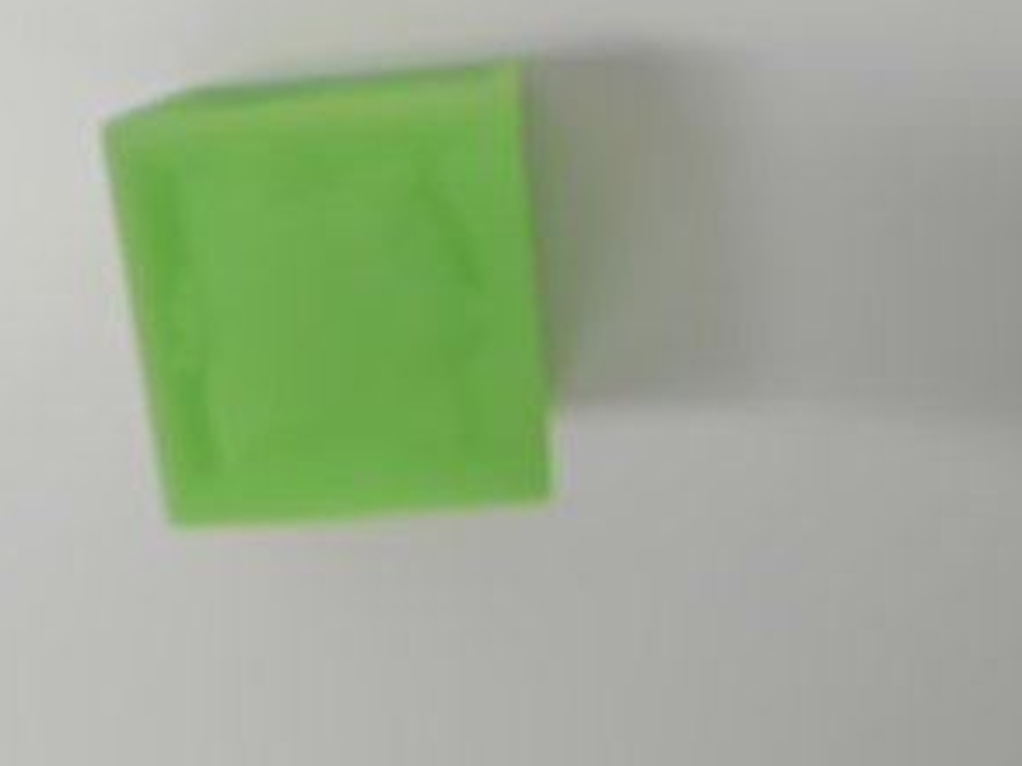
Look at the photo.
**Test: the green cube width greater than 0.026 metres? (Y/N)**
Y.

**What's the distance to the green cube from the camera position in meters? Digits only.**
0.226

